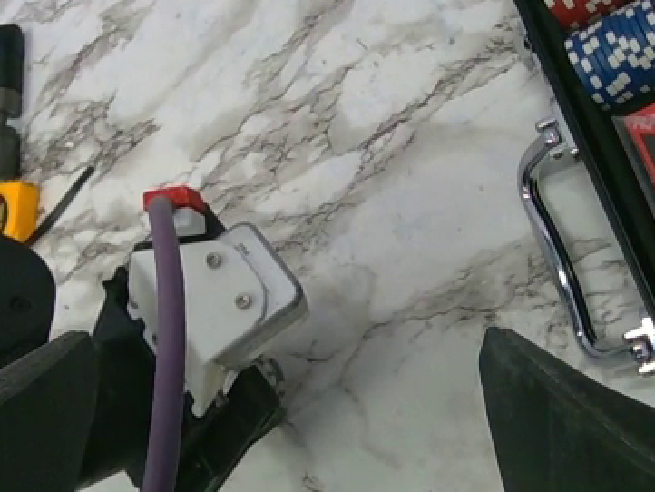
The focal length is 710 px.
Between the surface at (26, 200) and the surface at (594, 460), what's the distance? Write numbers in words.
fifty-two centimetres

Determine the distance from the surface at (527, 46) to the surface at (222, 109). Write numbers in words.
twenty-one centimetres

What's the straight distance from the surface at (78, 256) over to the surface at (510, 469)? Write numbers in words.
forty-four centimetres

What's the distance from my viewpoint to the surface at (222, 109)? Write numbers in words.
forty-seven centimetres

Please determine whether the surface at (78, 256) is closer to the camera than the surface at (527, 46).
no

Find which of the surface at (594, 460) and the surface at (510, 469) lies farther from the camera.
the surface at (510, 469)

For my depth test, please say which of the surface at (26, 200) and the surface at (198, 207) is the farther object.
the surface at (26, 200)

